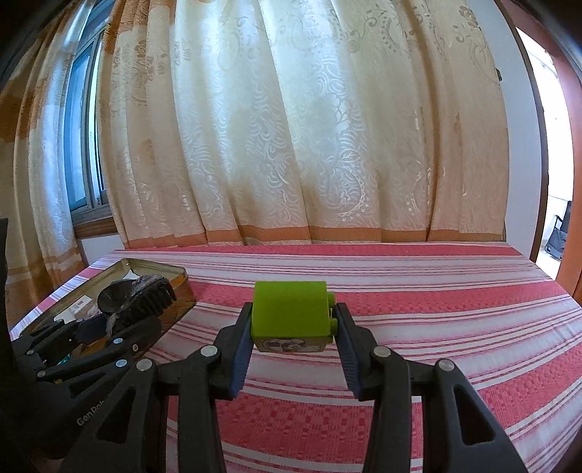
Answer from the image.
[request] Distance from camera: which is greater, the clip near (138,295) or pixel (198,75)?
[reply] pixel (198,75)
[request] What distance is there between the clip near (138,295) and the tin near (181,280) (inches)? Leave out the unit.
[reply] 5
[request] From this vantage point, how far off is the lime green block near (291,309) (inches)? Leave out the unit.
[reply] 4
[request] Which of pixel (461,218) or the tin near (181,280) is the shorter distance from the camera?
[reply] tin near (181,280)
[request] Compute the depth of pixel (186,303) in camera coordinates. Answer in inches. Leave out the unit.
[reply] 11
